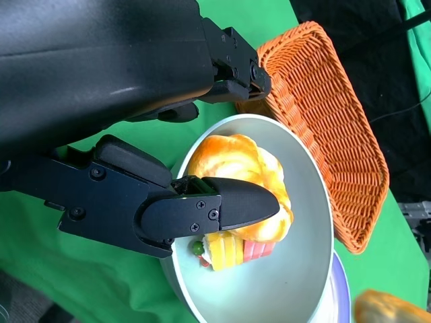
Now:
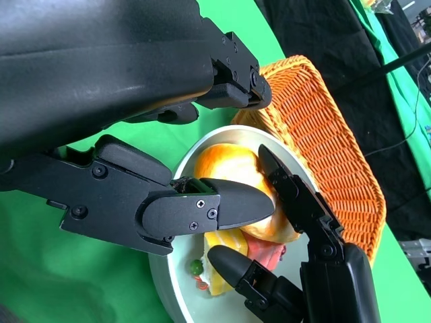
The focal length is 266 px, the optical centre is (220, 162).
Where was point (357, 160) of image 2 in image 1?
[364, 133]
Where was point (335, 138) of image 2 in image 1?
[343, 111]
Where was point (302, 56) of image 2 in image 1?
[313, 22]
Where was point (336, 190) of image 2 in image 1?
[340, 162]
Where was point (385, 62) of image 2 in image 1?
[407, 17]
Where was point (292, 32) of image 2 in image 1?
out of view
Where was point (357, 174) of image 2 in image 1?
[363, 147]
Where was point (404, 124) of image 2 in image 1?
[420, 86]
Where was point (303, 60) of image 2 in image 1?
[314, 26]
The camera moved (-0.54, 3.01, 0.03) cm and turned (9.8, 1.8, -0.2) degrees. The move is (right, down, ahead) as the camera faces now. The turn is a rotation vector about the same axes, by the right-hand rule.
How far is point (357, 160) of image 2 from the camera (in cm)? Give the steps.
Match in image 1: (364, 133)
Lens distortion: small
Without the rotation = (364, 133) rotated by (-9.8, -1.8, 0.2) degrees = (353, 179)
Parallax in y = 179 − 160 = 19 px
Pixels from centre = 179 − 162 = 17 px
Depth = (focal length × move down − pixels from centre × move ahead) ÷ parallax = (266 × 3.01 − 17 × 0.03) ÷ 19 = (800.66 − 0.51) ÷ 19 = 800.15 ÷ 19 = 42.1 cm
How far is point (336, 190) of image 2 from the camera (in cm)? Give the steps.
Match in image 1: (340, 162)
Lens distortion: small
Without the rotation = (340, 162) rotated by (-9.8, -1.8, 0.2) degrees = (332, 208)
Parallax in y = 208 − 190 = 18 px
Pixels from centre = 208 − 162 = 46 px
Depth = (focal length × move down − pixels from centre × move ahead) ÷ parallax = (266 × 3.01 − 46 × 0.03) ÷ 18 = (800.66 − 1.38) ÷ 18 = 799.28 ÷ 18 = 44.4 cm
